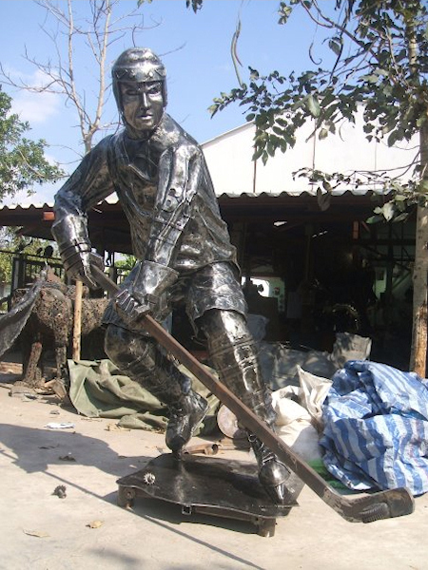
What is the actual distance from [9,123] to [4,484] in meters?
18.8

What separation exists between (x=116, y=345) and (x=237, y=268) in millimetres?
786

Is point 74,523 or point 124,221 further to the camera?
point 124,221

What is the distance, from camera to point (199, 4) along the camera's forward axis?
425 cm

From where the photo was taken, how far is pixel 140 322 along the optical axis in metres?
2.47

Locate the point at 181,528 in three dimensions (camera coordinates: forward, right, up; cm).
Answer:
(252, -14, -108)

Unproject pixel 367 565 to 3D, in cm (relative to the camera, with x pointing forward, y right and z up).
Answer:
(223, 60, -110)

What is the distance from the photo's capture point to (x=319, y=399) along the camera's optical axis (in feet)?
14.3

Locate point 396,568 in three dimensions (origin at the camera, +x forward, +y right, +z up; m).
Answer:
(2.21, 0.71, -1.10)

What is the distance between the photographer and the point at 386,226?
10.0m

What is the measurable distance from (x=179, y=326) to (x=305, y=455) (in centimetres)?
502

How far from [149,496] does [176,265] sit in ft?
3.65

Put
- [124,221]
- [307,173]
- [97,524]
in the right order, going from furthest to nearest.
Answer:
[124,221], [307,173], [97,524]

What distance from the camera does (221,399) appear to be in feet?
7.68

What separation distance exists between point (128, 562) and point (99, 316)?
530 centimetres

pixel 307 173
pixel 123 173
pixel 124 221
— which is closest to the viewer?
pixel 123 173

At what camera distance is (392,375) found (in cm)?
382

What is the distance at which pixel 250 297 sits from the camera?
9.71 meters

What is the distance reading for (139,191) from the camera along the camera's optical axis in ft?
9.56

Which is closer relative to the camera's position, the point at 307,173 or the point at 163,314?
the point at 163,314

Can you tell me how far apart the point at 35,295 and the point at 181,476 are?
4018 millimetres

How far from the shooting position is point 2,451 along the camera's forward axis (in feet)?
11.9

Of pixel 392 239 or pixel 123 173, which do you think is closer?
pixel 123 173
